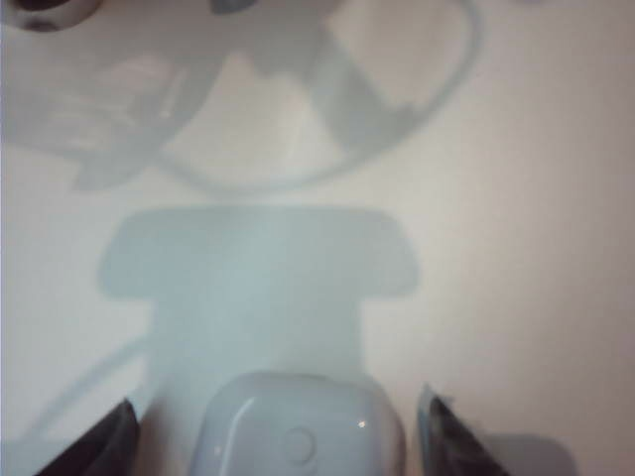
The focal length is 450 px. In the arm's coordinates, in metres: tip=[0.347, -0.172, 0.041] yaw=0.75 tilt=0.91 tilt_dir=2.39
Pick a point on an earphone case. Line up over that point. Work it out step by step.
Earphone case: at (303, 428)
Spot straight below the gripper: (281, 419)
Offset right in the image ≈ 0.006 m
Offset up in the image ≈ -0.003 m
Image right, in the arm's axes = (cos(yaw), sin(yaw)) = (cos(0.75), sin(0.75)) = (0.732, 0.682)
Image up, in the arm's axes = (-sin(yaw), cos(yaw)) = (-0.682, 0.732)
Move = offset right × image right + offset up × image up = 0.006 × (0.732, 0.682) + (-0.003) × (-0.682, 0.732) = (0.006, 0.002) m
New position = tip + move = (0.347, -0.172) + (0.006, 0.002) = (0.353, -0.170) m
Length of the move = √(0.006² + 0.002²) = 0.006 m
Already lined up (within 0.02 m)? 0.006 < 0.02, so yes
